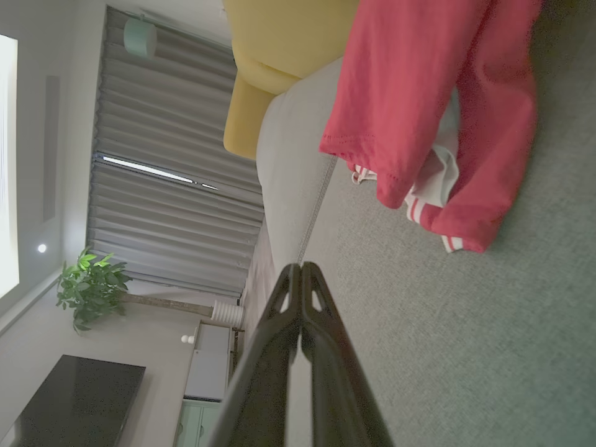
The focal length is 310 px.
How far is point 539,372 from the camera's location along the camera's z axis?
111 mm

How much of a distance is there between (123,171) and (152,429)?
2707 millimetres

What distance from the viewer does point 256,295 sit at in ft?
9.99

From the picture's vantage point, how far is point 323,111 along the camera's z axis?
64.3 cm

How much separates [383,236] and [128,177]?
393.1 cm

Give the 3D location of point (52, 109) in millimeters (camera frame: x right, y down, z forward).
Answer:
(-2399, -1115, 3007)

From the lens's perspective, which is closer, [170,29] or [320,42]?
[320,42]

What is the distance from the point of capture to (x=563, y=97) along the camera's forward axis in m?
0.13

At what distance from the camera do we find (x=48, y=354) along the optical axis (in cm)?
253.9

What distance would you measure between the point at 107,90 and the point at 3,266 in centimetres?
201.1

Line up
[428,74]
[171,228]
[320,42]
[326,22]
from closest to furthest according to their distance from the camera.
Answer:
1. [428,74]
2. [326,22]
3. [320,42]
4. [171,228]

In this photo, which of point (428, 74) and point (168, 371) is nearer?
point (428, 74)

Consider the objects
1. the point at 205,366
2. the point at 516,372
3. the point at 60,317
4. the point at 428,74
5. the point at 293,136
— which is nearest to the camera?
the point at 516,372

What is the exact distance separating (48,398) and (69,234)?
2.10 meters

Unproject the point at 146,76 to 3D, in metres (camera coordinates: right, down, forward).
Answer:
(-1.561, -1.514, 3.250)

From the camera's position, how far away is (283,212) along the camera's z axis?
756 millimetres

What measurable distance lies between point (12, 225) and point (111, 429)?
2068 mm

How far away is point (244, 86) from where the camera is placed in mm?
2581

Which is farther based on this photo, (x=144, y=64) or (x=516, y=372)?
(x=144, y=64)

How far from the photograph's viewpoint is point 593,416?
0.305ft

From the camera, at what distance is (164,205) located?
147.04 inches

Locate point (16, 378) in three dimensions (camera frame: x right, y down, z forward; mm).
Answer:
(-2241, 1225, 2250)

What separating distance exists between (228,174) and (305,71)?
2.63 meters
